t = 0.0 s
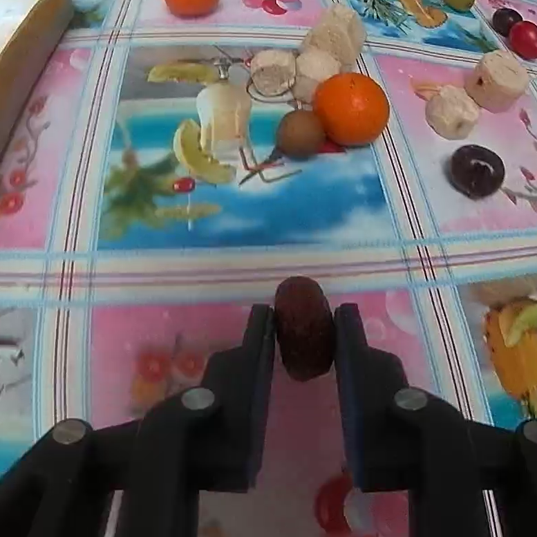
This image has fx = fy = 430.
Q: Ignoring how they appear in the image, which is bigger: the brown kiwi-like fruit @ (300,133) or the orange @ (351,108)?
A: the orange
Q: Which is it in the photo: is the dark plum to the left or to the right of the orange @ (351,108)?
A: right
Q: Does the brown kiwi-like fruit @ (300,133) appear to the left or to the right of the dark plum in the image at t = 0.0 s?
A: left
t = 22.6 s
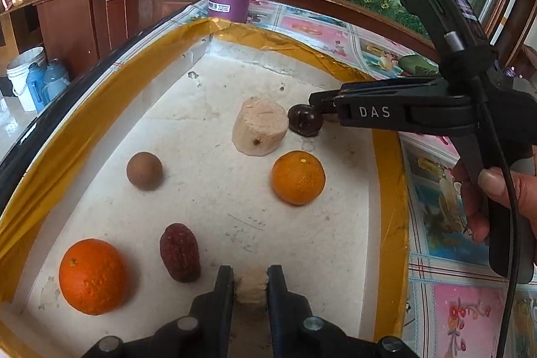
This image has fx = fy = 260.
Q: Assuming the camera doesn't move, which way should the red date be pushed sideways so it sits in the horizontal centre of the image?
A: right
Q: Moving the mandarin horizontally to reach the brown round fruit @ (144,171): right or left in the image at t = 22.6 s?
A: left
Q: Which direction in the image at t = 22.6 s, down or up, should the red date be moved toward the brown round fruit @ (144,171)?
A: up
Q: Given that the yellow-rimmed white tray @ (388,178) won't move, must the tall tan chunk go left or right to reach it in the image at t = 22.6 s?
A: right
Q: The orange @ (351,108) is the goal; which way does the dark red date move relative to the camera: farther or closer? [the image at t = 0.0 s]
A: farther
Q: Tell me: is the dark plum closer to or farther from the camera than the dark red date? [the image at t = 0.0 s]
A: farther
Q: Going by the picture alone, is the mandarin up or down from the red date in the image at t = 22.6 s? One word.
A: up
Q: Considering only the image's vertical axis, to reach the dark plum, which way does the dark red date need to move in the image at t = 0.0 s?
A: up
